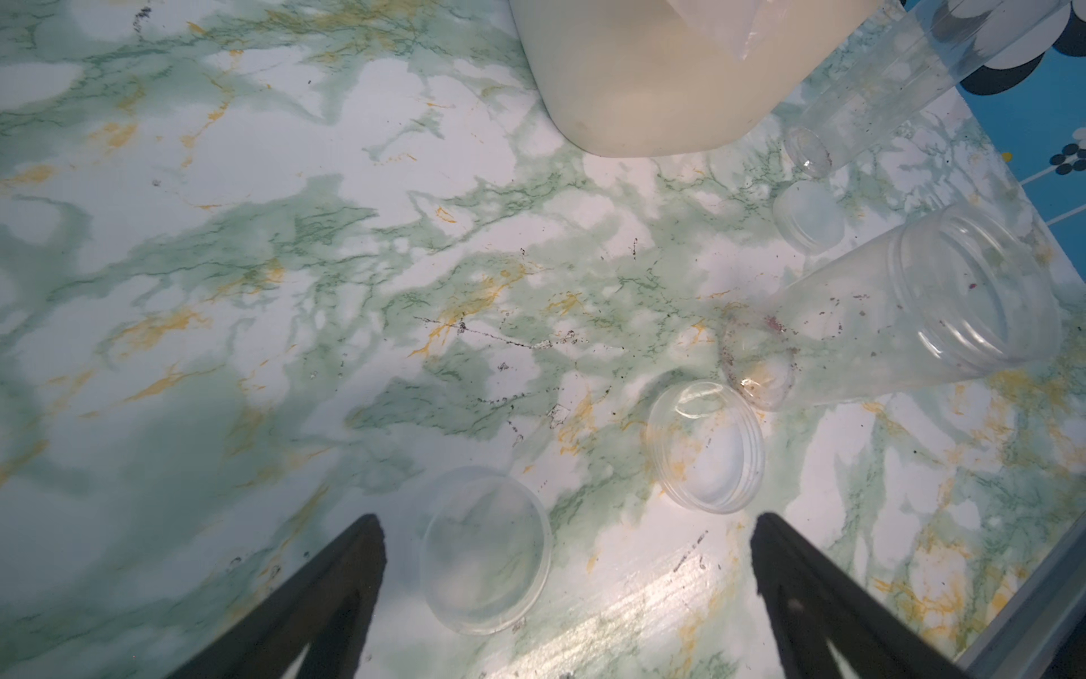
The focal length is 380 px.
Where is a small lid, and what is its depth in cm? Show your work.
Pixel: (809, 218)
Opposite edges: (789, 185), (826, 249)
Size in the image = sqrt((826 - 789)^2 + (249 - 185)^2) = 74 px
True size: about 5.5 cm
Distance = focal length * true size / size in the image = 380 * 5.5 / 74 = 28.2 cm
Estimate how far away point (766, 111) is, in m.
0.268
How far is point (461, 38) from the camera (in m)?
0.257
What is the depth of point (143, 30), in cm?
19.2
